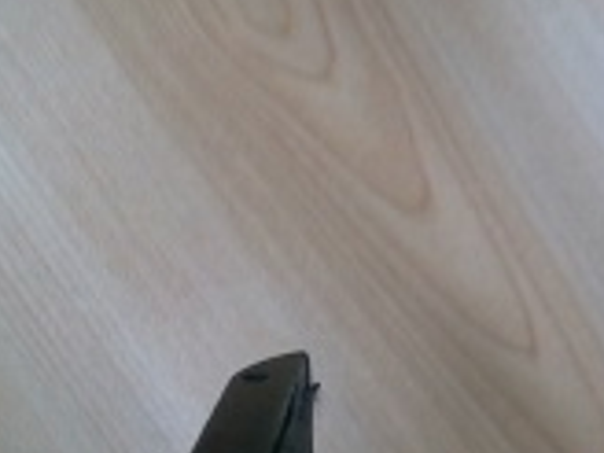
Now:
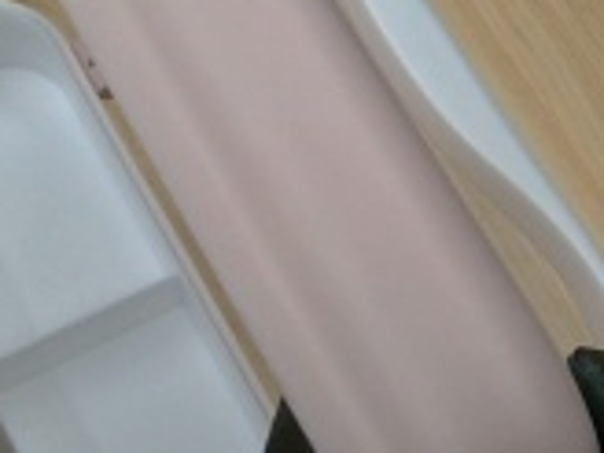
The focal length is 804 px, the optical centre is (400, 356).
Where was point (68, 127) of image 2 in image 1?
out of view
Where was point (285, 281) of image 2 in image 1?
moved
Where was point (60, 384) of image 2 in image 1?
out of view
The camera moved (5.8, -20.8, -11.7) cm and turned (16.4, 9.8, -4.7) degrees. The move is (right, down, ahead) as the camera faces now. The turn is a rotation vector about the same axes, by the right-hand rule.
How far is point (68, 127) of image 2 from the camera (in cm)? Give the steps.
In image 1: out of view, so can't triangulate
Depth by eye ≈ 26.2 cm
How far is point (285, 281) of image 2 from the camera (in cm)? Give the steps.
In image 1: it moved, so can't triangulate
Depth by eye ≈ 7.6 cm
